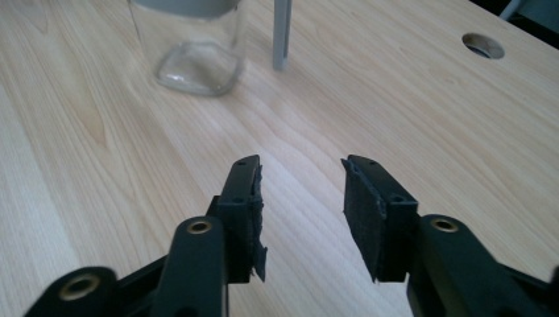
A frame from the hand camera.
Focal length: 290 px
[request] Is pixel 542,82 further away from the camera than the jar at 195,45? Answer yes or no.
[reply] yes
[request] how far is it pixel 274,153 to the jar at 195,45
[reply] approx. 9.9 centimetres
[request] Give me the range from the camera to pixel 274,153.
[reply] approx. 21.2 centimetres
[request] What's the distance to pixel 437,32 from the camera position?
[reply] approx. 33.8 centimetres
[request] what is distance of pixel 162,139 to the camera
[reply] approx. 20.7 centimetres
